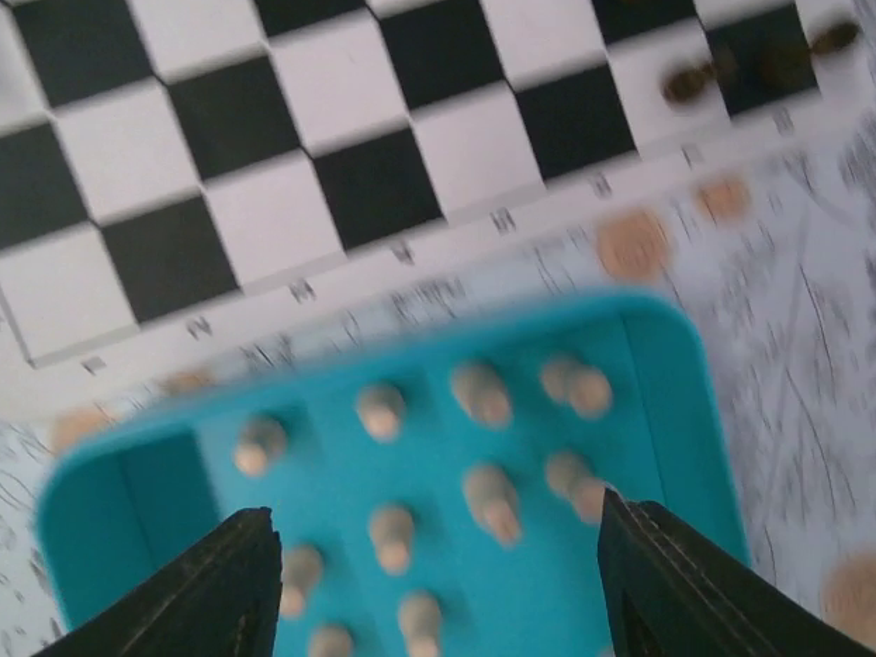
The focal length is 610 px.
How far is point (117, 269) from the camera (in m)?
0.201
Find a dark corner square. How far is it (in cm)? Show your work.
Pixel: (439, 38)
Endpoints: (394, 65), (489, 33)
Span in the image = sqrt((489 - 394)^2 + (65 - 33)^2) = 100 px
Physical span: about 3.5 cm
Distance from the camera = focal length * physical span / span in the image = 610 * 3.5 / 100 = 21.4 cm
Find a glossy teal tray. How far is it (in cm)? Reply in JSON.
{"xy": [145, 487], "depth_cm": 20.7}
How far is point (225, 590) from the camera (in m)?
0.074
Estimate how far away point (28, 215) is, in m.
0.197
